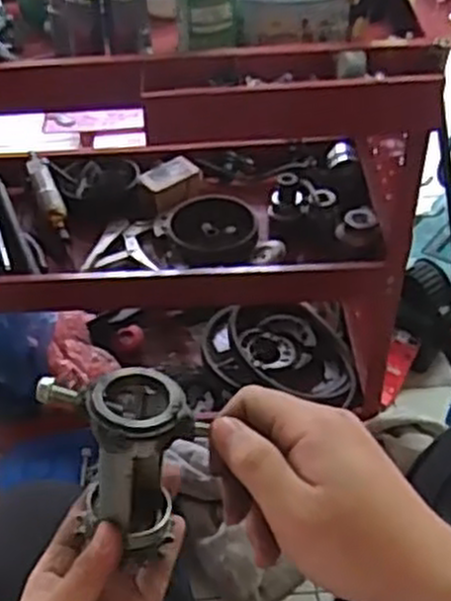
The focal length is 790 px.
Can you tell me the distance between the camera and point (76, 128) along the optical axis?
2.008 metres

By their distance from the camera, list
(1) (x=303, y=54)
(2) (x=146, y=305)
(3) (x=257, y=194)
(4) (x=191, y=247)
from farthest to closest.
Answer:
(2) (x=146, y=305) → (3) (x=257, y=194) → (4) (x=191, y=247) → (1) (x=303, y=54)

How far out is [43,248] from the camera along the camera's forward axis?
1.259 metres

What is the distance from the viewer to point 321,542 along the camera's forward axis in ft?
1.153

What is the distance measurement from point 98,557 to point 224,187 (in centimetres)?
99.7

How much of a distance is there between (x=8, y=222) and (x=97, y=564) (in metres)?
0.928

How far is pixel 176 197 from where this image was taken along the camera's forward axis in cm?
130.8

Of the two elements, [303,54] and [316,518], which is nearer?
[316,518]

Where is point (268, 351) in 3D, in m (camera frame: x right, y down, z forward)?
(0.076, 0.093, 1.427)

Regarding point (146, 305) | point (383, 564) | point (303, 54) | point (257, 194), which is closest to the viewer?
point (383, 564)

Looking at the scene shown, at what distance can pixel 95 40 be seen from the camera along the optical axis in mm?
954

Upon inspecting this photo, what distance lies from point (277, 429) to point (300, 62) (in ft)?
1.932

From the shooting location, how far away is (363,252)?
1.197 metres

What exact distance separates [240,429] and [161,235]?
879 millimetres

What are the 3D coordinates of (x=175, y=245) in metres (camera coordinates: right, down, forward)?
(-0.077, -0.081, 1.209)

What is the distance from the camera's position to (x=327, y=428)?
1.222ft

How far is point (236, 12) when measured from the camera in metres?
0.963

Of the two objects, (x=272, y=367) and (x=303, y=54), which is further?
(x=272, y=367)

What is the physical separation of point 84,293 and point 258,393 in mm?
1077

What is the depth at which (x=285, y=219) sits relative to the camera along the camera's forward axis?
125.1 centimetres

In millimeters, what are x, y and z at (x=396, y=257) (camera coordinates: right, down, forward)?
(232, -56, 1119)

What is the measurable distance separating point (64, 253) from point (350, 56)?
57.0cm
